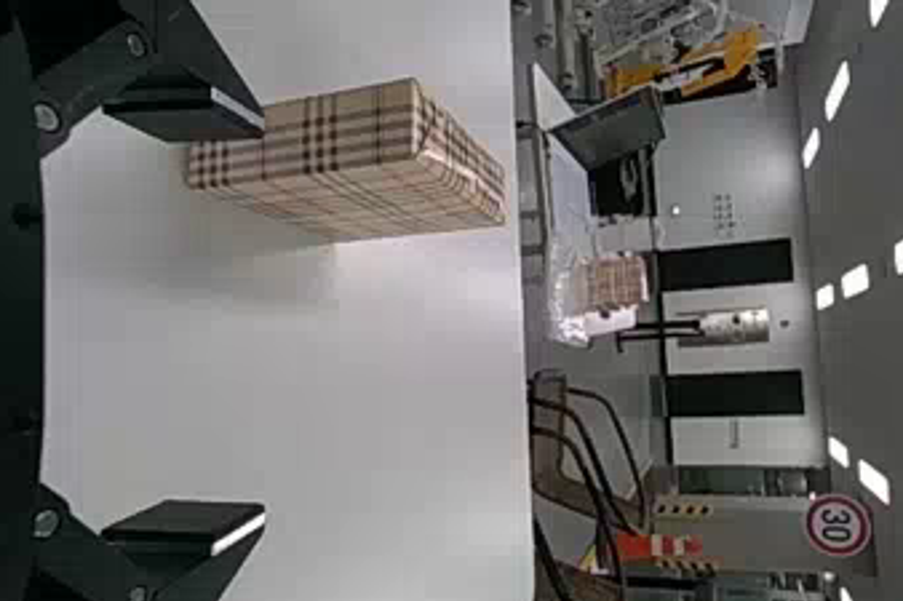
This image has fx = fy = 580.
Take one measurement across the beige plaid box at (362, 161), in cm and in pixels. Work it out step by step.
True span ≈ 12.6 cm
Edge pixels: (187, 177), (485, 150)
Apparent span = √((485 − 187)² + (177 − 150)²) = 299 px
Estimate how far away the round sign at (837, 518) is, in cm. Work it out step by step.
True span ≈ 47.7 cm
Edge pixels: (837, 495), (837, 556)
Apparent span = 556 − 495 = 61 px
Depth = focal length × true span / apparent span = 580 × 47.7 / 61 = 453.5 cm
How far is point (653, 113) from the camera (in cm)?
135.5
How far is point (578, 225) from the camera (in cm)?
142.7
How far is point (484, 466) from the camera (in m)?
0.531
